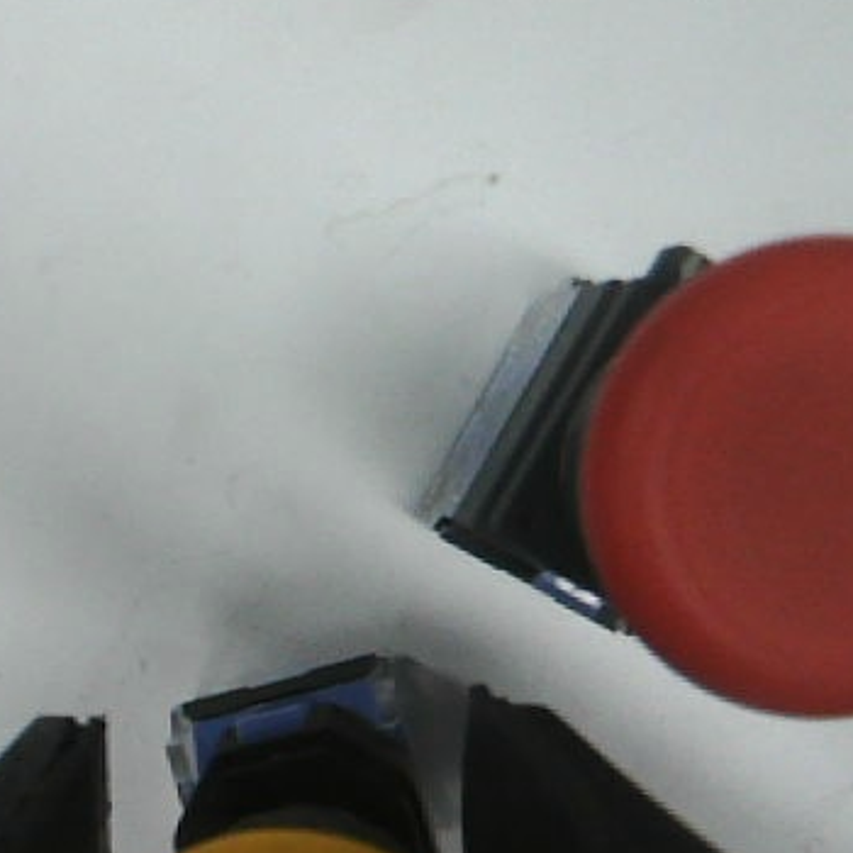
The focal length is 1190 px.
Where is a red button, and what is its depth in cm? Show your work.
Pixel: (822, 456)
Edges: (818, 237), (818, 712)
Apparent size = 712 - 237 = 475 px
True size ~ 3.8 cm
Distance = focal length * true size / apparent size = 1190 * 3.8 / 475 = 9.5 cm
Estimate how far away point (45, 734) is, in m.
0.116
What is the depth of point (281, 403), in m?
0.168
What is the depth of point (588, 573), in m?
0.137
